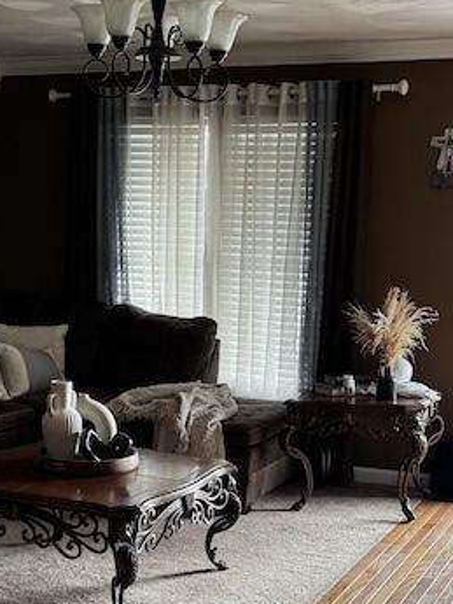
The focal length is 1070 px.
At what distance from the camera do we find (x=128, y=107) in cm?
689

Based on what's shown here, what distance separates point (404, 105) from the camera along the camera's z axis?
6377 millimetres

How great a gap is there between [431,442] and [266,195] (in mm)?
1765

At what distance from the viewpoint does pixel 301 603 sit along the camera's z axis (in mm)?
4119

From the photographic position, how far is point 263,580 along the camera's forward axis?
4.38 metres

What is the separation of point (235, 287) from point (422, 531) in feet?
6.68

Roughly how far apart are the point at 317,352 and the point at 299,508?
3.63ft

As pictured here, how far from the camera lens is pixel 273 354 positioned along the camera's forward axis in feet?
21.5

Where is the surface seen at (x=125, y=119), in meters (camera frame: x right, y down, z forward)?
(-0.63, -1.11, 6.89)

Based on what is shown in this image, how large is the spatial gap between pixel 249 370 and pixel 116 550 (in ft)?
10.0

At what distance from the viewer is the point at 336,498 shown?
600 centimetres

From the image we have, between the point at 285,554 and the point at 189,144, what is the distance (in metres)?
2.90

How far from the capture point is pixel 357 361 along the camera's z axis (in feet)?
21.1

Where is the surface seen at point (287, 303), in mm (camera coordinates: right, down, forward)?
(366, 20, 6513)

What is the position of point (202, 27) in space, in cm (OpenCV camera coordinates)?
(-9, -98, 410)

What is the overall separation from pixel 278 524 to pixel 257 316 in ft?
5.38

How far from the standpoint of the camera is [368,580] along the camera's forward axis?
4479 millimetres

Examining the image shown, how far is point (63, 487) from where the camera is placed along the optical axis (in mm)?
3873
